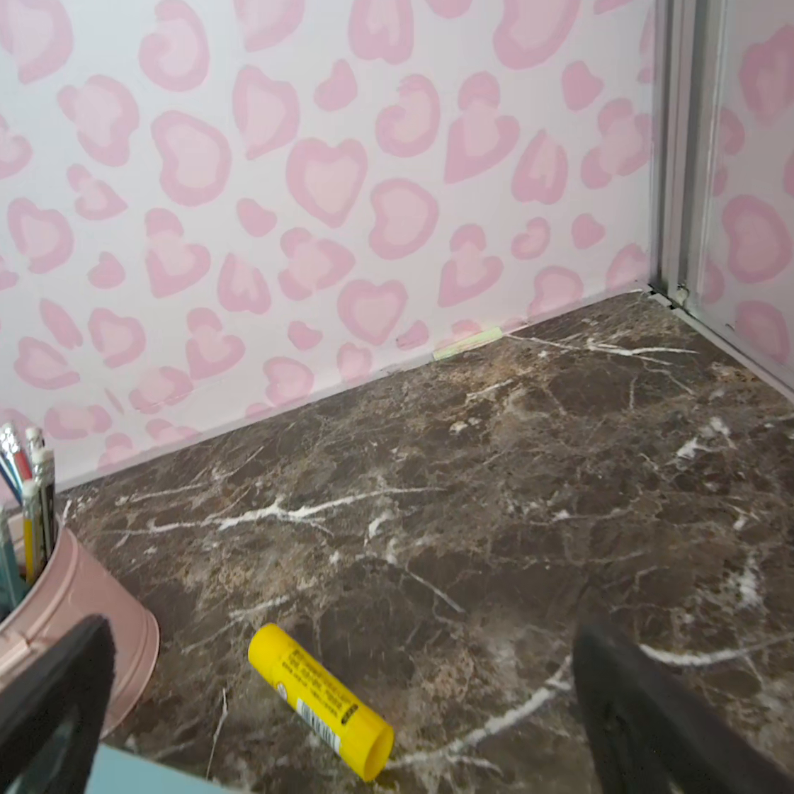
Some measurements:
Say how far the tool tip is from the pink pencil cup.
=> Approx. 263 millimeters.
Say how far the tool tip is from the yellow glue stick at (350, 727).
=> Approx. 191 millimeters.
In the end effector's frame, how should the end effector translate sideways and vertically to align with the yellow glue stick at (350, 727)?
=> 5 millimeters to the right, 173 millimeters down.
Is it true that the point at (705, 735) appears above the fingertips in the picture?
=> No.
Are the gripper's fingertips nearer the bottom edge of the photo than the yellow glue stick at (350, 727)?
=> No.
